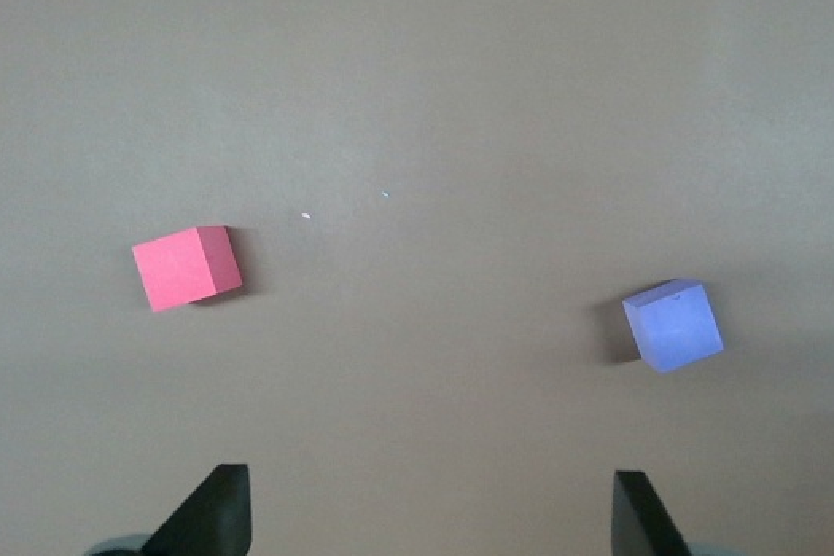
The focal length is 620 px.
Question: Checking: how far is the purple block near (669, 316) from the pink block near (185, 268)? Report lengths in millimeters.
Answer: 412

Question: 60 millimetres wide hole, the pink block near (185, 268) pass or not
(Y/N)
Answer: N

